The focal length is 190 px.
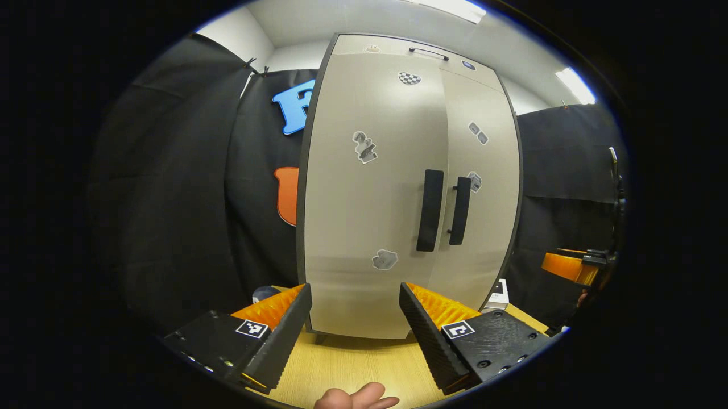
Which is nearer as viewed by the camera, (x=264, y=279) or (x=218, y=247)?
(x=218, y=247)

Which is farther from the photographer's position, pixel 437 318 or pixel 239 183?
pixel 239 183

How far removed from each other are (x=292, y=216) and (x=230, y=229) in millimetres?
328

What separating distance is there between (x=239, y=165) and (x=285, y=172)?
8.96 inches

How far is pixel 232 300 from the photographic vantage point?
0.629 metres

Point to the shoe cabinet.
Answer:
(409, 187)

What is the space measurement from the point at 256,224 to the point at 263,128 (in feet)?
1.702

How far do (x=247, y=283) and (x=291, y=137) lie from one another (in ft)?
2.942

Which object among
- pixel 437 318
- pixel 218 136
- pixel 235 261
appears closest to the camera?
pixel 437 318

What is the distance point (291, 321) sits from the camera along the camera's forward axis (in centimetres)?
8.7

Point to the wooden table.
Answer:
(352, 369)

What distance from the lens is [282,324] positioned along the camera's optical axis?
0.246ft

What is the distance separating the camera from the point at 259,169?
723 millimetres

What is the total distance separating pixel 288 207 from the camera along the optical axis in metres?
0.801

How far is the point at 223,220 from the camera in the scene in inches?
24.58

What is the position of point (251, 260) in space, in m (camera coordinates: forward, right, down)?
(0.769, -0.574, 0.317)

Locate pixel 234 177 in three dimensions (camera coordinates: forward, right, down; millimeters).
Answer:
(660, -582, -147)

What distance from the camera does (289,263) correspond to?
83.1 cm

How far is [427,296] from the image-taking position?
4.47 inches
